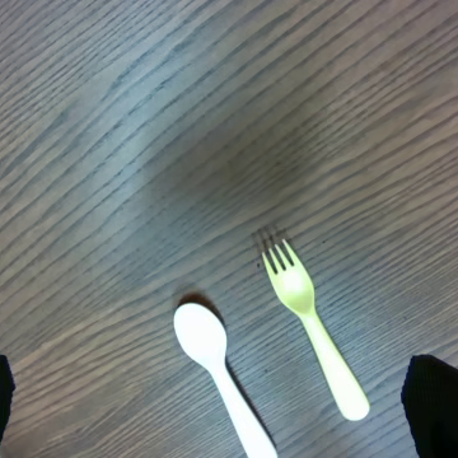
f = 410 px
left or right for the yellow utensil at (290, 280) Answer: right
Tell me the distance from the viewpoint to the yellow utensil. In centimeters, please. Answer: 28.2
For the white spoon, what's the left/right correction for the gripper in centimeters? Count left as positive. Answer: 0.4
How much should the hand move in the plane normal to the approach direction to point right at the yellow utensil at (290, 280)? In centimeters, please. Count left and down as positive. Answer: -6.0, 7.9
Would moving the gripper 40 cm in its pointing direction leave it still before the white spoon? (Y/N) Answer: N
